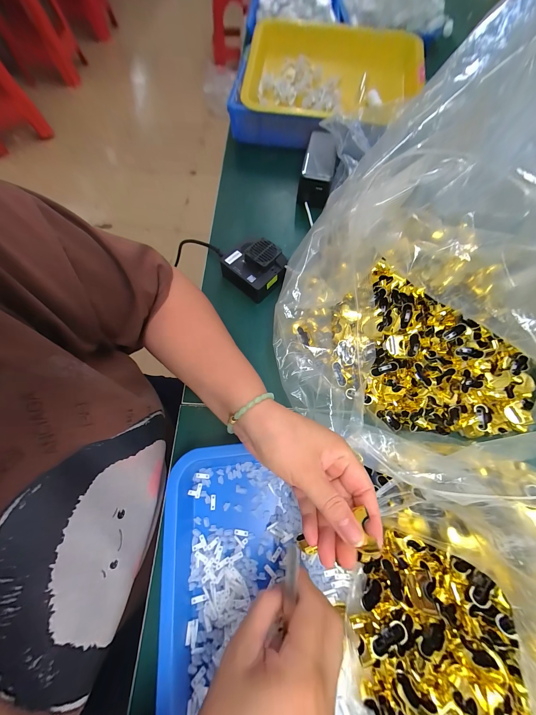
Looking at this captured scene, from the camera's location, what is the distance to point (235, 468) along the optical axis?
274mm

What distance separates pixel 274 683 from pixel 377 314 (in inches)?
12.38

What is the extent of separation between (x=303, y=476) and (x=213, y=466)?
125 millimetres

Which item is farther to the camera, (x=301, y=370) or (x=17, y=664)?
(x=301, y=370)

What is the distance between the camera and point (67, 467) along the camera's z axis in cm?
17.5

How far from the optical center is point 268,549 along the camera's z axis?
24.9cm

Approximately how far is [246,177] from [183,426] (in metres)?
0.48

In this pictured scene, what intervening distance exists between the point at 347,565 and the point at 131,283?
0.29m

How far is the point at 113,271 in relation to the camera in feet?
0.70

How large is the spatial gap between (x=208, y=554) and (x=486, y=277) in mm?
463

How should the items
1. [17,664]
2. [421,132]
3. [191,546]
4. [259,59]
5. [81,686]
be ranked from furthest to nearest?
[259,59]
[191,546]
[421,132]
[81,686]
[17,664]

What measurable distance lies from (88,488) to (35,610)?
0.225ft

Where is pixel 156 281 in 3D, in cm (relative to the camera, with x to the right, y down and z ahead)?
(-11.6, -7.9, 25.3)

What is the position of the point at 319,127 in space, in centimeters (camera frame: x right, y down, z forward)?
(8.8, -38.7, 41.1)

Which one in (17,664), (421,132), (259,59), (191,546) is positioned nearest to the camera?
(17,664)

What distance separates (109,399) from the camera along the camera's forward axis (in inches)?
7.29

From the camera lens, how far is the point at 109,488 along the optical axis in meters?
0.20

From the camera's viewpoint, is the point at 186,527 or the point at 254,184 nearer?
the point at 186,527

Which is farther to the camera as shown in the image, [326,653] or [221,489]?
[221,489]

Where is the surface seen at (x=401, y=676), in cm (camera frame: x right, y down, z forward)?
(10.5, 25.1, 19.1)

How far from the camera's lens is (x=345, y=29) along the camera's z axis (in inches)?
20.52

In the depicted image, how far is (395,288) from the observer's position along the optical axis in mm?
305

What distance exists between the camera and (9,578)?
5.84 inches
